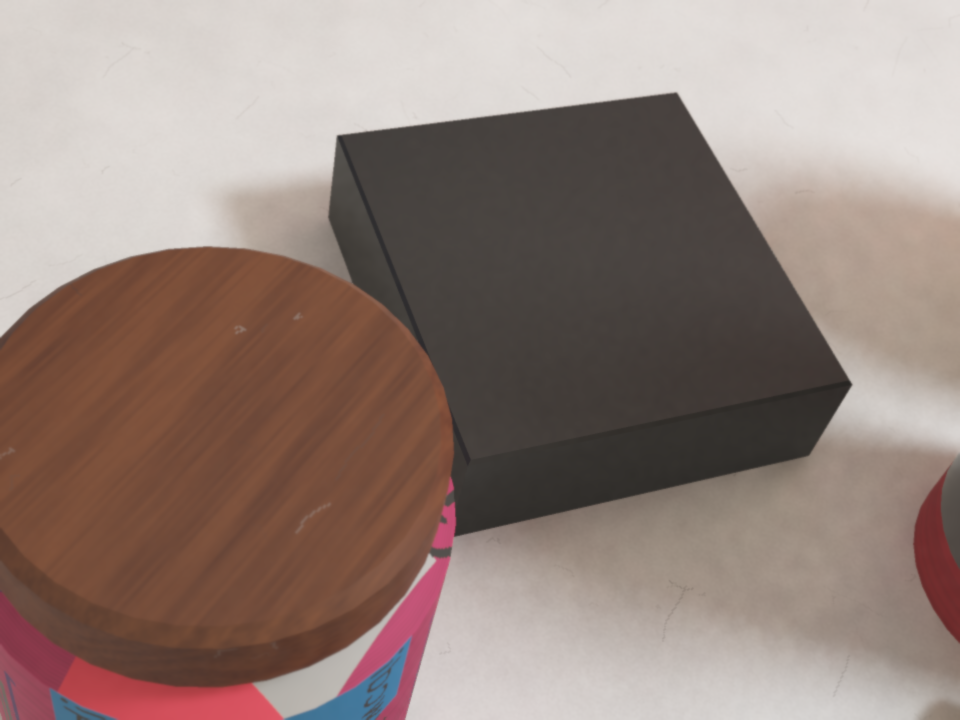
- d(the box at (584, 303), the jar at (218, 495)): 5.3 inches
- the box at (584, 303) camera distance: 11.7 inches
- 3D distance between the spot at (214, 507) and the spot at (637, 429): 4.8 inches
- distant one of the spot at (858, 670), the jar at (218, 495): The spot at (858, 670)
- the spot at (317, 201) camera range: 13.5 inches
